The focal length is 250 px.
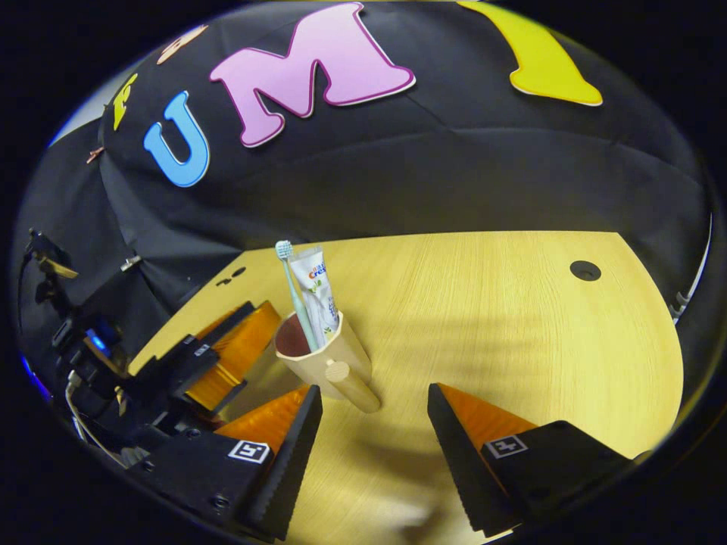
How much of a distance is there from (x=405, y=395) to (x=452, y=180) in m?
0.36

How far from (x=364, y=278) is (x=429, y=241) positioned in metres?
0.15

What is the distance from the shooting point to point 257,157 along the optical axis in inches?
16.65

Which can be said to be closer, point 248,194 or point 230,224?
point 248,194

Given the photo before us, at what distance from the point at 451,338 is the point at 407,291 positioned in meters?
0.12

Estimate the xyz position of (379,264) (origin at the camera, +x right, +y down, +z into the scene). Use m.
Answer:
(0.030, -0.017, 0.446)

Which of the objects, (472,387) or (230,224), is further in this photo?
(230,224)

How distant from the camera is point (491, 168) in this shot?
0.32 metres

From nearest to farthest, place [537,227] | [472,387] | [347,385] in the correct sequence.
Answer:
1. [347,385]
2. [472,387]
3. [537,227]

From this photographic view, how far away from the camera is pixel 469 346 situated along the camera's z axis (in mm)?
241

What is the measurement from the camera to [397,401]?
0.21 m

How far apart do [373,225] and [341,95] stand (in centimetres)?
30.2

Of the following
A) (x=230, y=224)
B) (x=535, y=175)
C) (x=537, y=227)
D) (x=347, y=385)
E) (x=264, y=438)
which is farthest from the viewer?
(x=230, y=224)

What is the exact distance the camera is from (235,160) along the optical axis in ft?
1.44

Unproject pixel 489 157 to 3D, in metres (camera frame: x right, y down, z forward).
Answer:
(0.194, -0.205, 0.304)

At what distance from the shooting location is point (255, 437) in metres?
0.08

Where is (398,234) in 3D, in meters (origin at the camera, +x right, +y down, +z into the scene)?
(0.073, -0.091, 0.501)

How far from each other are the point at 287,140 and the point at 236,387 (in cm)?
44.6

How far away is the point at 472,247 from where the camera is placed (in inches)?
15.34

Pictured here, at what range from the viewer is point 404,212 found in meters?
0.45

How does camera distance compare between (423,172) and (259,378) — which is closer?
(259,378)

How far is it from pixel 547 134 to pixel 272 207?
0.58m

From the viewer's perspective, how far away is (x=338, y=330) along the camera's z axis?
209 mm
